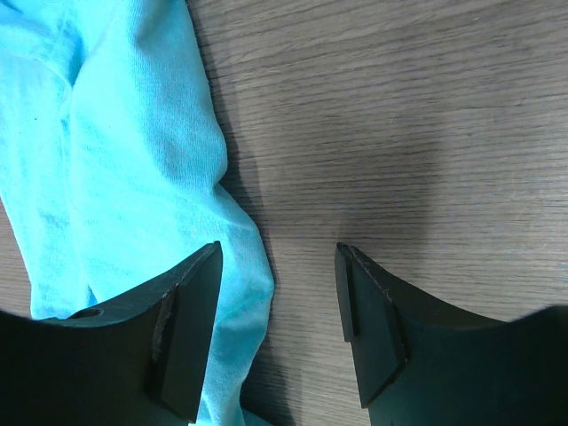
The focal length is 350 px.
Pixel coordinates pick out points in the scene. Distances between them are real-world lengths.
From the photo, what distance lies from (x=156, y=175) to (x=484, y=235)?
13.3 cm

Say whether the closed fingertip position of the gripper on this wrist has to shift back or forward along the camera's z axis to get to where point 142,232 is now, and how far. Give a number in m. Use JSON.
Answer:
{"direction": "forward", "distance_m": 0.025}

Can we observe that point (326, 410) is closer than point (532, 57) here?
No

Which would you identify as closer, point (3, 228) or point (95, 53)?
point (95, 53)

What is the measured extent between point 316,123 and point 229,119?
0.040 m

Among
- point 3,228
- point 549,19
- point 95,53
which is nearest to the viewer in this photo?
point 549,19

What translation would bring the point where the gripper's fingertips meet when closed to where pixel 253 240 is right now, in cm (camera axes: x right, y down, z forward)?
(-1.2, -0.5, 1.2)

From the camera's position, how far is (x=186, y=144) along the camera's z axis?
144 millimetres

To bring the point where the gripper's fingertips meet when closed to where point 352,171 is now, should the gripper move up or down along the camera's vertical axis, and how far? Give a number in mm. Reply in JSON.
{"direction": "up", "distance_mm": 35}

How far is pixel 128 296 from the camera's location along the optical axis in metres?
0.088

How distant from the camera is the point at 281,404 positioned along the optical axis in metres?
0.194

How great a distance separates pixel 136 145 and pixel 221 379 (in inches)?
4.19

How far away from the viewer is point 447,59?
0.386 feet

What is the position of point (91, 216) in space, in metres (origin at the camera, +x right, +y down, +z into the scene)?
(-0.098, 0.002, 0.175)

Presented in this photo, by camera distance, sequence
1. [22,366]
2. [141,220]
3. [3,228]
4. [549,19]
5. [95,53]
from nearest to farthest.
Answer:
[22,366]
[549,19]
[95,53]
[141,220]
[3,228]

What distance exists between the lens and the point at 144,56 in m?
0.130

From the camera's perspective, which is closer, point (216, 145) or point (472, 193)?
point (472, 193)

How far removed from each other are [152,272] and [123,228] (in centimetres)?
2.7

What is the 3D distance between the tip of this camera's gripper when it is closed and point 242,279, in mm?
24

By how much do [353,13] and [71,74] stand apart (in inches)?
5.25

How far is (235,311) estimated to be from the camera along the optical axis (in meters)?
0.162

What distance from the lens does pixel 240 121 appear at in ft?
0.501

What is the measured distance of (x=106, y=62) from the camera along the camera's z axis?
0.438 ft

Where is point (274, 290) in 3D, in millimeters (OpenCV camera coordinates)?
(-5, 39, 172)

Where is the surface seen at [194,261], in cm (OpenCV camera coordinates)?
(-3.2, 1.7, 12.1)

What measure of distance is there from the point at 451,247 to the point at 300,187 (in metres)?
0.065

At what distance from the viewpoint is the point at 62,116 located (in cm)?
17.5
